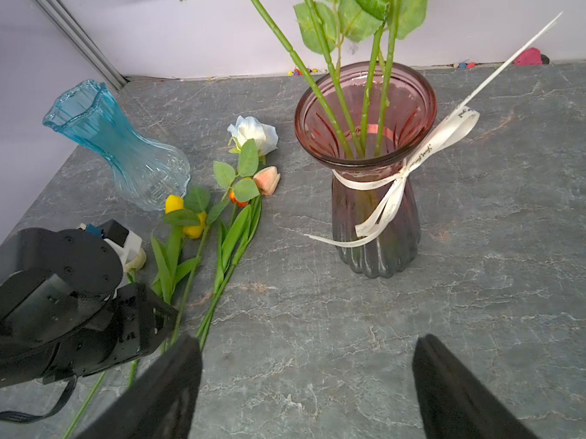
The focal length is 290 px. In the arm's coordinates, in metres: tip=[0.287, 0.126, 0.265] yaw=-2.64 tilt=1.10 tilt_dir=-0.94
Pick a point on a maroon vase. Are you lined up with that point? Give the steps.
Maroon vase: at (376, 207)
Spot straight below the gripper: (365, 392)
Error right in the picture ≈ 0.034 m
Error up in the picture ≈ 0.111 m
Picture right, in the arm's axes = (cos(yaw), sin(yaw)) = (cos(-2.64), sin(-2.64)) = (-0.877, -0.481)
Picture up, in the arm's axes = (-sin(yaw), cos(yaw)) = (0.481, -0.877)
Move = error right * picture right + error up * picture up = 0.034 * (-0.877, -0.481) + 0.111 * (0.481, -0.877) = (0.024, -0.114) m
New position = tip + move = (0.287, 0.126) + (0.024, -0.114) = (0.311, 0.012) m
Distance to move = sqrt(0.024^2 + (-0.114)^2) = 0.116 m
Lined up (within 0.02 m)? 0.116 >= 0.02, so no
